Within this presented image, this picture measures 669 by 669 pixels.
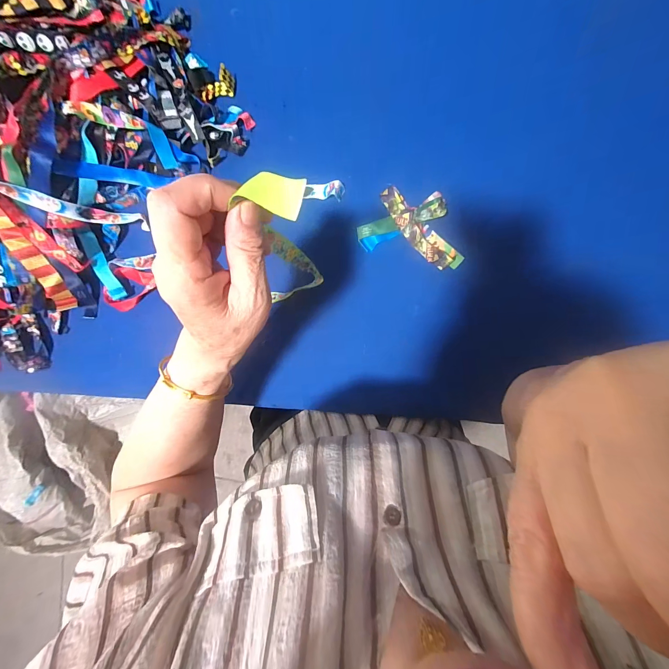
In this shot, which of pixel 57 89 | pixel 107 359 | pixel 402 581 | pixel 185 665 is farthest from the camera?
pixel 107 359

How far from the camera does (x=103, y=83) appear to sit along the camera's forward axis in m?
0.385

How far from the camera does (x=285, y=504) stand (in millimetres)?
211

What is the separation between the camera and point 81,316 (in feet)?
1.514

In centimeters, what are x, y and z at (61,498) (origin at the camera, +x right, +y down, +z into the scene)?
(-104.5, 62.6, 114.3)

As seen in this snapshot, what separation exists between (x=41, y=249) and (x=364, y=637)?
0.548 m

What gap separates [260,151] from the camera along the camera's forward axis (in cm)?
42.8

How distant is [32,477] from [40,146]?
1.263 m

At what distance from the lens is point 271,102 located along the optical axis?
430 millimetres

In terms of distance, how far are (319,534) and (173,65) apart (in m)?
0.580

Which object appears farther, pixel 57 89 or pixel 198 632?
pixel 57 89

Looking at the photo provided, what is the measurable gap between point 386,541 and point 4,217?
1.857 ft

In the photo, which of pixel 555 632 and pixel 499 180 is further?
pixel 499 180

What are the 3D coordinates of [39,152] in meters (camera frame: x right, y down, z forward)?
(-0.354, -0.218, 0.360)

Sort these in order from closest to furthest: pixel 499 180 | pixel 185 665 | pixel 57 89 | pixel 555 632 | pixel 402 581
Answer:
1. pixel 555 632
2. pixel 185 665
3. pixel 402 581
4. pixel 57 89
5. pixel 499 180

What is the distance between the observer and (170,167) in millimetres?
410

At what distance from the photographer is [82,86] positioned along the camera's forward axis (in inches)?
14.88

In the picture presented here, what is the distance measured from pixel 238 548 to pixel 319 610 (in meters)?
0.065

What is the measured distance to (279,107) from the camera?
43.1 cm

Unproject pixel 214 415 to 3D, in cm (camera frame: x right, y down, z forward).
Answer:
(-12.8, 8.6, 31.9)

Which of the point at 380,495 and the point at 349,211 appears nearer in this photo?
the point at 380,495

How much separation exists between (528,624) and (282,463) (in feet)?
0.636

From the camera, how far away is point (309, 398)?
1.423 feet
